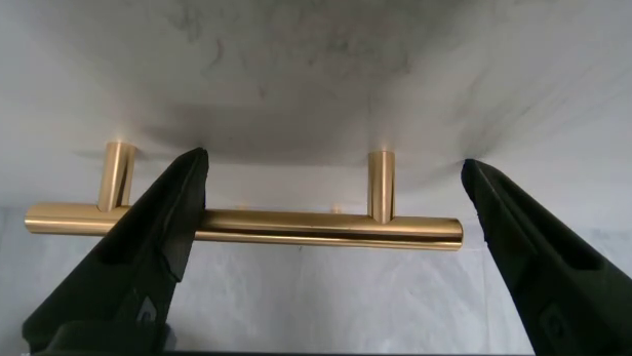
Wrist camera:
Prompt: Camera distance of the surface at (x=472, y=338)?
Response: About 18.8 in.

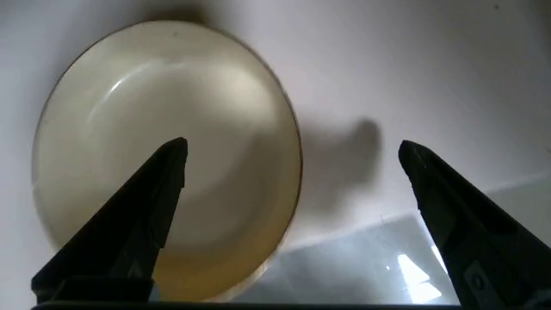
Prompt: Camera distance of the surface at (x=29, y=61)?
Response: About 7.4 in.

